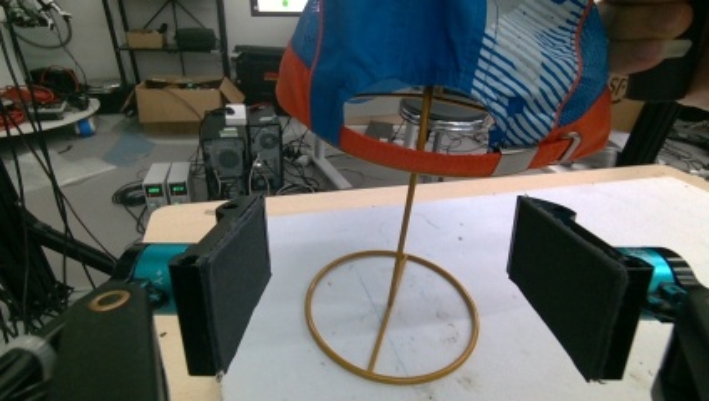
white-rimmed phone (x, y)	Not in the image.
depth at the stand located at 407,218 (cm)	29.1
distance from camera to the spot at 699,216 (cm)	54.3
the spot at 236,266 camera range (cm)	7.9
